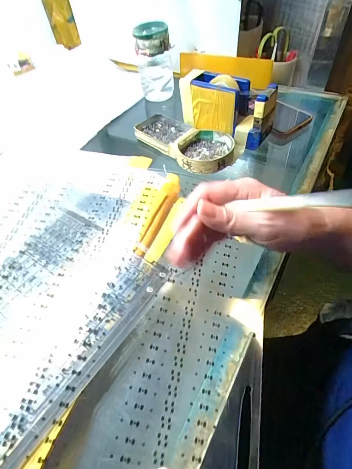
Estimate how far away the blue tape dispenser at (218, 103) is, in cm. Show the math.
Opposite edges: (180, 97), (249, 97)
Real span ≈ 10.4 cm
Apparent span = 249 − 180 = 69 px
Focal length ≈ 280 px
Distance from the camera = focal length × real span / apparent span = 280 × 10.4 / 69 = 42.2 cm
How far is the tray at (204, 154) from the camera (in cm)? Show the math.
Opposite edges: (175, 152), (234, 152)
Real span ≈ 8.7 cm
Apparent span = 234 − 175 = 59 px
Distance from the camera = focal length × real span / apparent span = 280 × 8.7 / 59 = 41.3 cm
